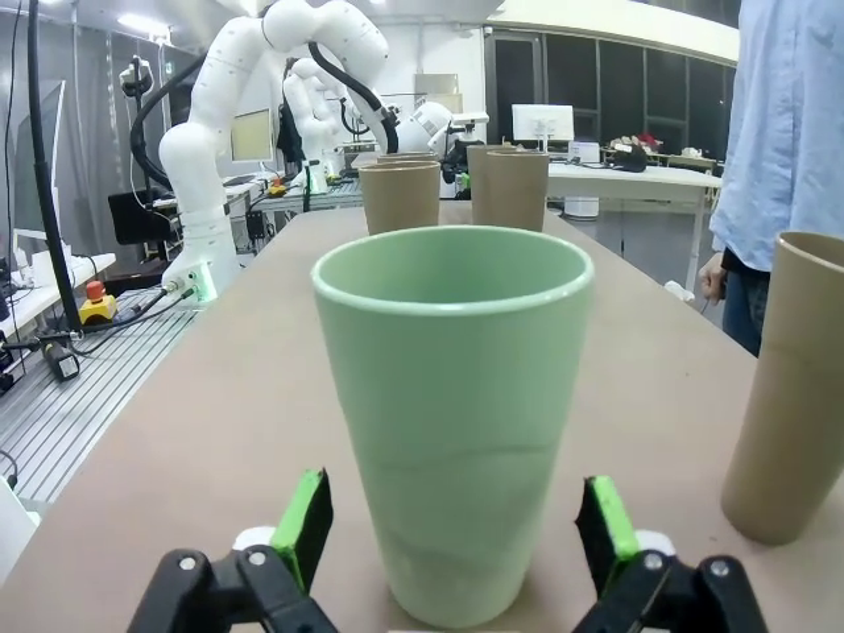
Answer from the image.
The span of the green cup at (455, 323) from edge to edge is 7.2cm.
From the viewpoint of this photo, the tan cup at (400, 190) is 45.4cm away.
